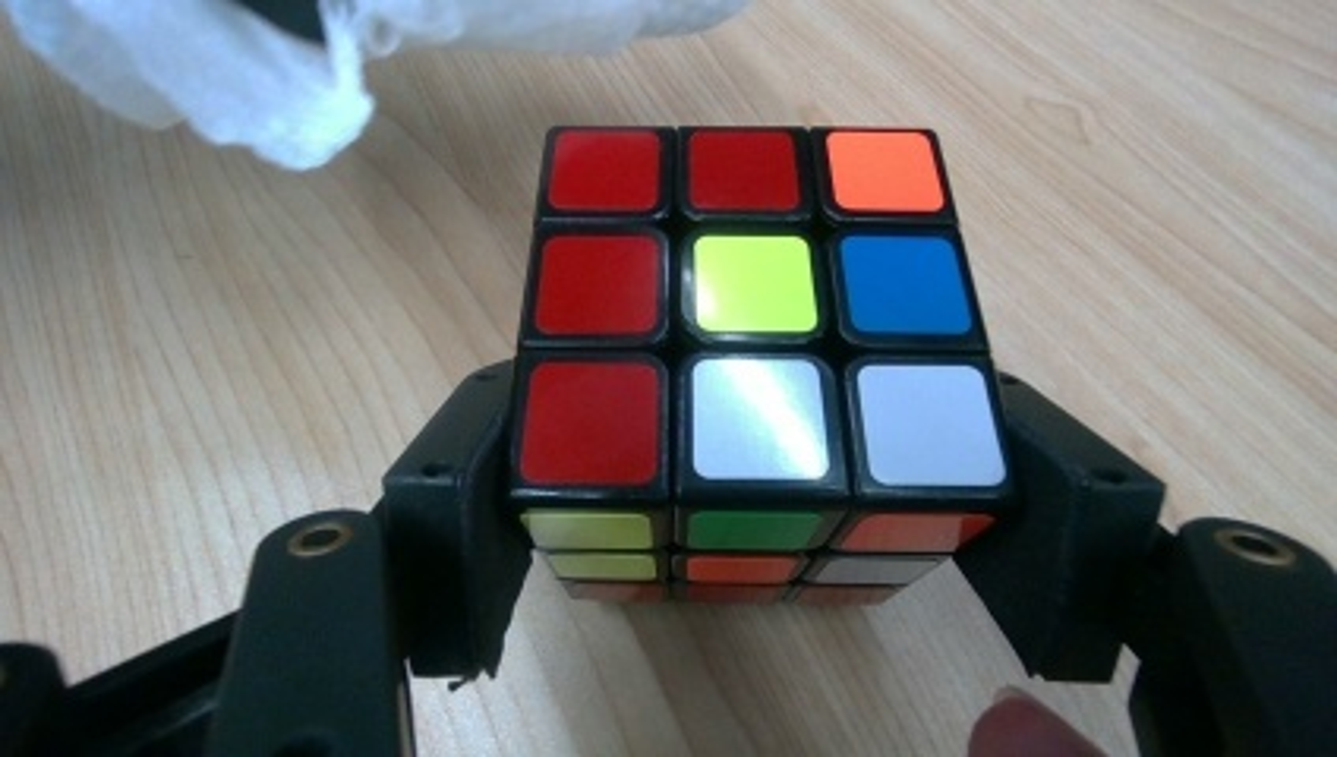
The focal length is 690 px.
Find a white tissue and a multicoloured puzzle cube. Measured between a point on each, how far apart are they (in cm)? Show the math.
White tissue: at (175, 61), depth ≈ 8.6 cm
Multicoloured puzzle cube: at (758, 449), depth ≈ 6.5 cm
Gap in the image plane ≈ 8.5 cm
Depth gap = 8.6 - 6.5 = 2.1 cm
Distance = sqrt(gap in the image plane^2 + depth gap^2) = sqrt(8.5^2 + 2.1^2) = 8.8 cm
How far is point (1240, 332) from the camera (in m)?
0.152
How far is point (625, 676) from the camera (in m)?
0.122
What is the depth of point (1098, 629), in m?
0.065
